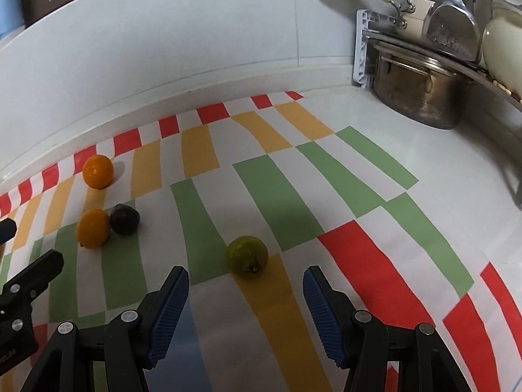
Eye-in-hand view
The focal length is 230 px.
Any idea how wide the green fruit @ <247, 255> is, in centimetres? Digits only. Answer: 2.7
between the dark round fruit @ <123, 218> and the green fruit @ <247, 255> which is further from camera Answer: dark round fruit
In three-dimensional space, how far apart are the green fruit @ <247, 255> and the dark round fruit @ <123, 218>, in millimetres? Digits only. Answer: 113
